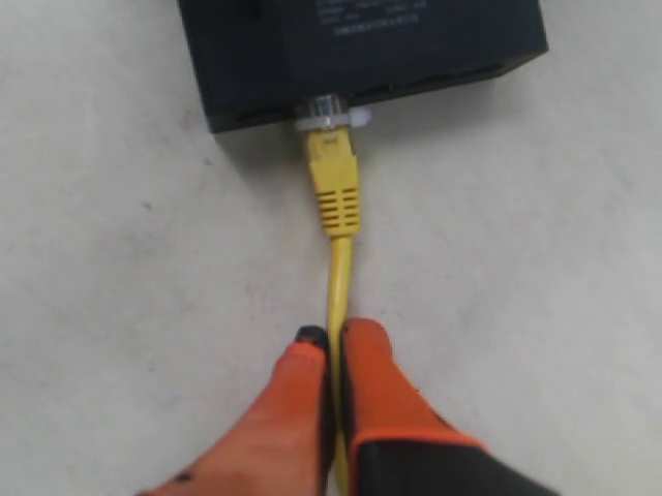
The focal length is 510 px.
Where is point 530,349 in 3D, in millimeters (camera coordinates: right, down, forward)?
(59, 36, 151)

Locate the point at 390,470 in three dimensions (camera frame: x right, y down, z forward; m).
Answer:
(0.007, 0.030, 0.063)

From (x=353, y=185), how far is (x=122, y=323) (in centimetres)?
6.8

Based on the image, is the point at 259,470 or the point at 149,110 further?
the point at 149,110

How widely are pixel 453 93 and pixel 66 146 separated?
0.339 ft

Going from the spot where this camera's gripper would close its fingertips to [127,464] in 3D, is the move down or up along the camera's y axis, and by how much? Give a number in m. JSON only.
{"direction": "down", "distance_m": 0.026}

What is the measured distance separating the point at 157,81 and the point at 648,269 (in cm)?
15.2

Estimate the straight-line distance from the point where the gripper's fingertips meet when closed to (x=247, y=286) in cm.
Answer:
3.3

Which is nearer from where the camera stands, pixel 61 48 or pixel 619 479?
pixel 61 48

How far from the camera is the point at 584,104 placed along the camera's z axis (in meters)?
0.154

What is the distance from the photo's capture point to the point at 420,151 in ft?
0.472

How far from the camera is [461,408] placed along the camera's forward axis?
0.147 meters

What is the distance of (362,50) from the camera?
0.382 ft

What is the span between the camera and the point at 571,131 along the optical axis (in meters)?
0.153

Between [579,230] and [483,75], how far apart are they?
5.6 centimetres

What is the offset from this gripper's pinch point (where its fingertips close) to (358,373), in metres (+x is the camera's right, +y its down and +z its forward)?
(0.004, -0.008, -0.029)

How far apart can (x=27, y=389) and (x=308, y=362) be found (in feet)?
0.253

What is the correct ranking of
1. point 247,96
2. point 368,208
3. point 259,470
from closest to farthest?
point 259,470 → point 247,96 → point 368,208

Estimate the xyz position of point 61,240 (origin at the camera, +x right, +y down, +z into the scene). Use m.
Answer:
(-0.066, 0.003, 0.127)

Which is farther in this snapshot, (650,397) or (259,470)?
(650,397)

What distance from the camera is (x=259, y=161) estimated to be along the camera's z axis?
0.135 metres

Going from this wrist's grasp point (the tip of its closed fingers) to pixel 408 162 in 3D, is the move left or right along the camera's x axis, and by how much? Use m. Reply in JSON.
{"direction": "right", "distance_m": 0.020}

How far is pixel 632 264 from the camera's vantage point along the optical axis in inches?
6.18

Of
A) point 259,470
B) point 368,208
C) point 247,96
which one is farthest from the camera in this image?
point 368,208

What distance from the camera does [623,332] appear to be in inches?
6.16

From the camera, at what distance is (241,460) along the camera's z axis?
0.220ft

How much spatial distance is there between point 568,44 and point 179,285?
131 mm
